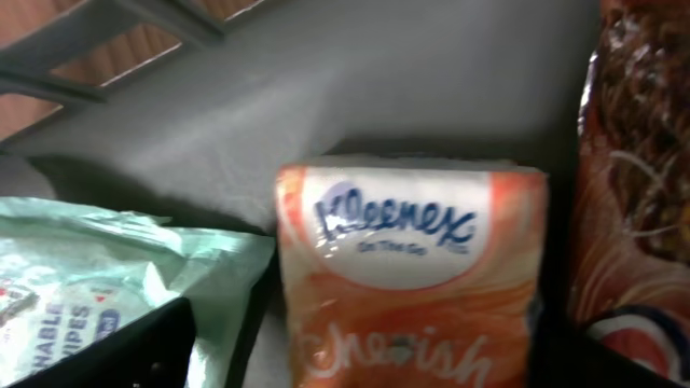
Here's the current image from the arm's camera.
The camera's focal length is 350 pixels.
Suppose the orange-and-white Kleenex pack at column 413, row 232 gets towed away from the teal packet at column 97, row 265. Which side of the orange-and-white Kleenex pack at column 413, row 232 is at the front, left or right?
Right

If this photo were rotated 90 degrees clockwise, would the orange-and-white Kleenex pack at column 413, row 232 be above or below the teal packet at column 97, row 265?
Below

